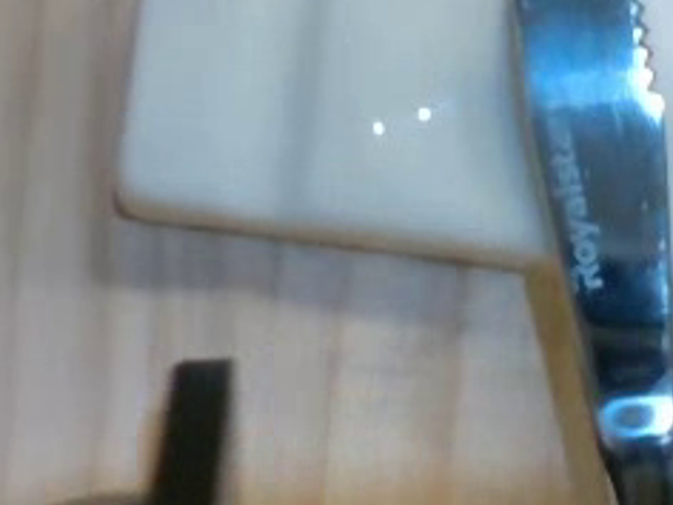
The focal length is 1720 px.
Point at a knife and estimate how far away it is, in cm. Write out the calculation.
Location: (580, 58)
Edges: (536, 160), (664, 134)
Size in the image = √((664 − 536)² + (160 − 134)²) = 131 px
True size ≈ 1.8 cm
Distance from the camera = focal length × true size / size in the image = 1720 × 1.8 / 131 = 23.6 cm
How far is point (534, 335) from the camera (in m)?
0.254
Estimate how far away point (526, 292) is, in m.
0.255
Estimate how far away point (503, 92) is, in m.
0.243
